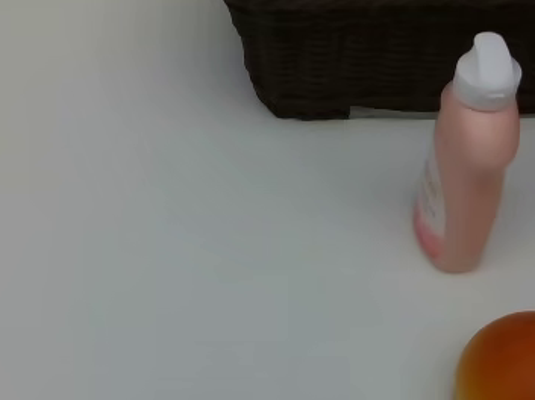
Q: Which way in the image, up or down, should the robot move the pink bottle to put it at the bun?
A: down
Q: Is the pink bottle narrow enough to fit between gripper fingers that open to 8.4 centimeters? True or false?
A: true
